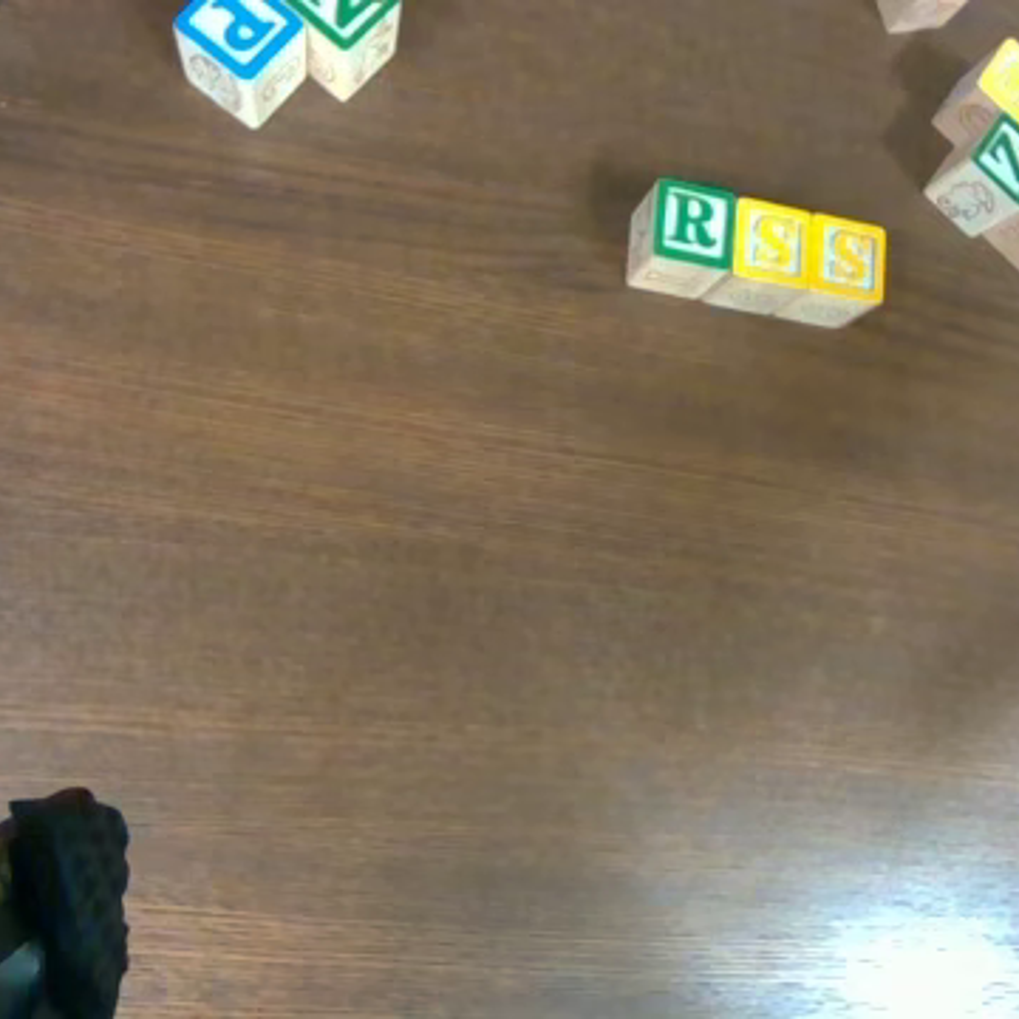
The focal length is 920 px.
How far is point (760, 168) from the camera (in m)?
0.371
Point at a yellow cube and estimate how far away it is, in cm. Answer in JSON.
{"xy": [765, 281], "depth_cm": 33.2}
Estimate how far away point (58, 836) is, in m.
0.080
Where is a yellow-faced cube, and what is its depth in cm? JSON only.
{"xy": [1011, 86], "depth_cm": 37.3}
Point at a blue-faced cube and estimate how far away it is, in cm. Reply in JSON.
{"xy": [256, 75], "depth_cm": 29.3}
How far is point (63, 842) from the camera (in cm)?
8.0
